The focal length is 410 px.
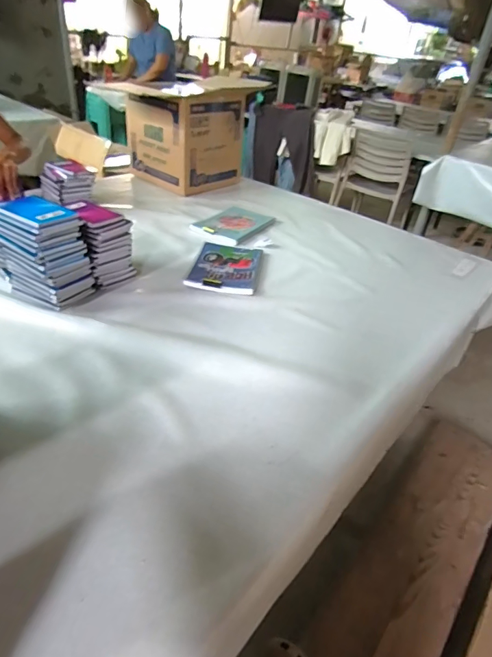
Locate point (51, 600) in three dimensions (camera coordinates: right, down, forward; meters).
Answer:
(-0.184, 0.256, 0.385)

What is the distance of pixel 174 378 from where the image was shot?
636 millimetres

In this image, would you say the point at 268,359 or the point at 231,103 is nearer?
the point at 268,359

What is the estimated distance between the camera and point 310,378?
665 millimetres

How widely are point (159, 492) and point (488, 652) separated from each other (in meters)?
0.96

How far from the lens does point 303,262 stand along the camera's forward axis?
102.9 cm

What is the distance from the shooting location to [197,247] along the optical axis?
1040mm

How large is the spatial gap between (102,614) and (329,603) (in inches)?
30.80

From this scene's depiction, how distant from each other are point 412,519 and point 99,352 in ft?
3.26

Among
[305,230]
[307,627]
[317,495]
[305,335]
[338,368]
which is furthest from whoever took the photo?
[305,230]

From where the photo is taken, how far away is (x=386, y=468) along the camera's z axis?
1.39m

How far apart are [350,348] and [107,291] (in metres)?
0.50

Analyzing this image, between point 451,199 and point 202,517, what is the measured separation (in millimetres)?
2489

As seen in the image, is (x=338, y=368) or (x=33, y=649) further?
(x=338, y=368)

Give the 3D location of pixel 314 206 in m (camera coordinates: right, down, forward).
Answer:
(0.251, -0.446, 1.487)

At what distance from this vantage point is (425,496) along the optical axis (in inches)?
49.23

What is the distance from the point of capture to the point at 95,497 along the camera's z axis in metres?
0.47

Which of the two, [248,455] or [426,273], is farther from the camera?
[426,273]

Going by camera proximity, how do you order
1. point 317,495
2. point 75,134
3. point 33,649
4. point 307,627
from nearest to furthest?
1. point 33,649
2. point 317,495
3. point 307,627
4. point 75,134

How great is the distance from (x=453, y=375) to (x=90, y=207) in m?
1.69

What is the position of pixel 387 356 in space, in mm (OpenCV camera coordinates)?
(249, 49, 717)

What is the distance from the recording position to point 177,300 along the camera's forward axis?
0.83 metres

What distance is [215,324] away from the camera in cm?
76.8
